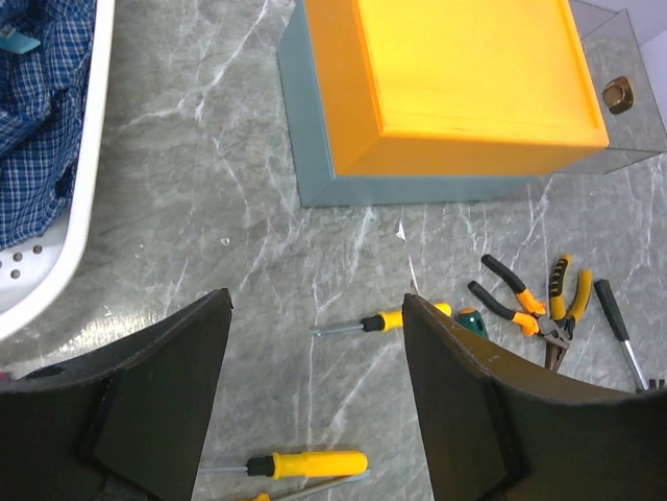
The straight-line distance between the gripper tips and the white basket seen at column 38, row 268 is 23.5 cm.
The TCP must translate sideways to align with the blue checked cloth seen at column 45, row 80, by 19.0 cm to the left.
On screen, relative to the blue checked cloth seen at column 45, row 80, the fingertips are lower.
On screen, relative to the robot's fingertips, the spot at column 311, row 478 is lower.
